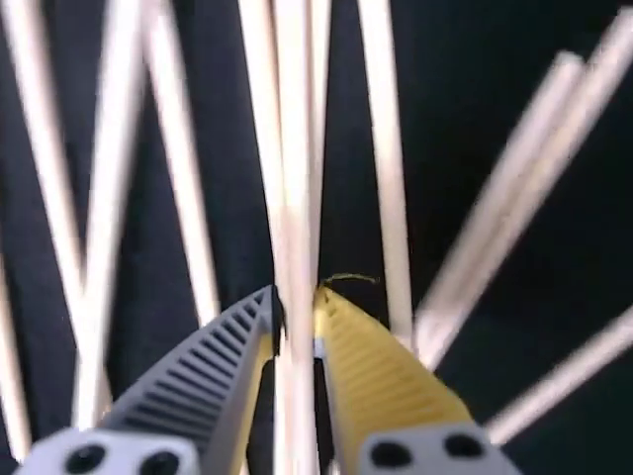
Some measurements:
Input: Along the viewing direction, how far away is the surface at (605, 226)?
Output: Estimated at 11.3 cm.
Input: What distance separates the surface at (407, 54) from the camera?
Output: The camera is 9.7 cm from the surface at (407, 54).
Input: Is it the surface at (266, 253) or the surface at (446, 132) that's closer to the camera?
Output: It's the surface at (446, 132).
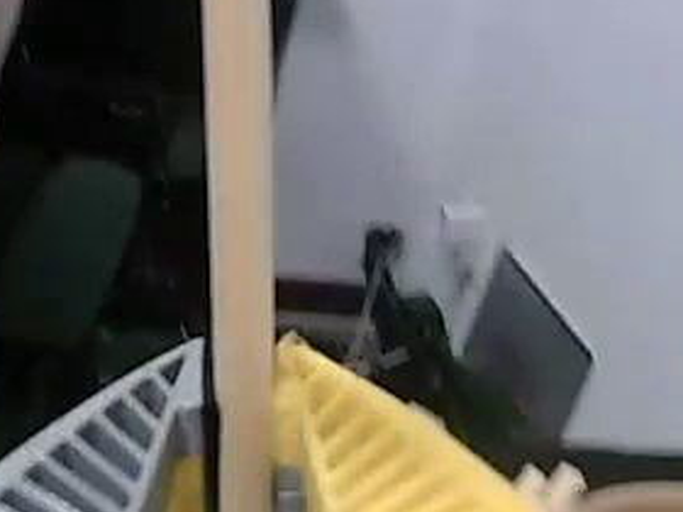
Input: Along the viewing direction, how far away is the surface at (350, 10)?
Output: Estimated at 155.4 cm.
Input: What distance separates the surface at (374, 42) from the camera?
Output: The camera is 156.4 cm from the surface at (374, 42).
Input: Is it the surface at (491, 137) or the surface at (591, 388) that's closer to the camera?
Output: It's the surface at (591, 388).
